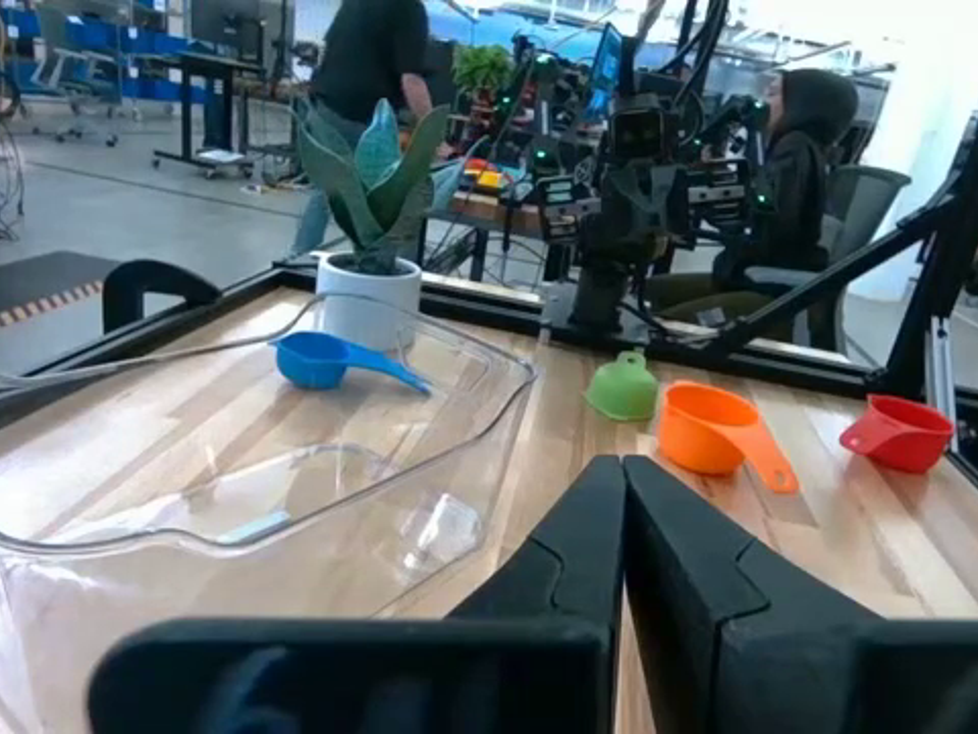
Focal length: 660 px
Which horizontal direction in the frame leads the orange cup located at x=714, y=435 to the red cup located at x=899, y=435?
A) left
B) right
B)

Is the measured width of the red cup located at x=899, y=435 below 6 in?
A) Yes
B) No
A)

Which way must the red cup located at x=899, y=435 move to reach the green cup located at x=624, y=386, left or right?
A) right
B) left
B)

